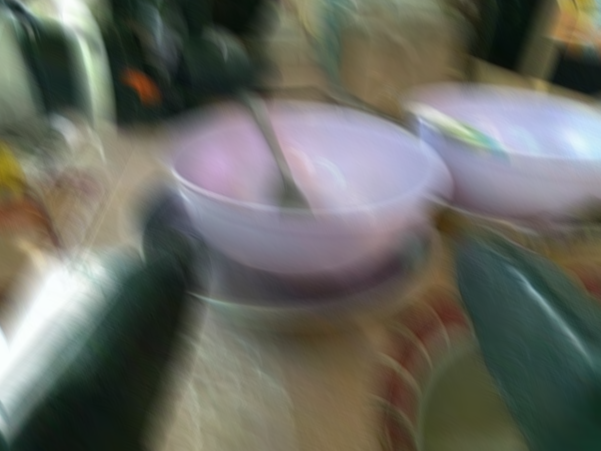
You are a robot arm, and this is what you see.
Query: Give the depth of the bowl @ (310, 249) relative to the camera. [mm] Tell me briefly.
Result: 153 mm from the camera.
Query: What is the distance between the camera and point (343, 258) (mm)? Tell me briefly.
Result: 158 mm or so.
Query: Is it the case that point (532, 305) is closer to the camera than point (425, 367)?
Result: yes
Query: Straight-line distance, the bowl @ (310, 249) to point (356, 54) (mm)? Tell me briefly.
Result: Approximately 284 mm.
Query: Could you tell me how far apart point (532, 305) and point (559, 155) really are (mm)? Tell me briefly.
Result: Approximately 256 mm.
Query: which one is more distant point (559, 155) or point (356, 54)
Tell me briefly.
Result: Point (356, 54) is the more distant one.
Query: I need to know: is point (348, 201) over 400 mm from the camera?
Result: no
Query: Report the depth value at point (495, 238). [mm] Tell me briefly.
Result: I'd say 87 mm.
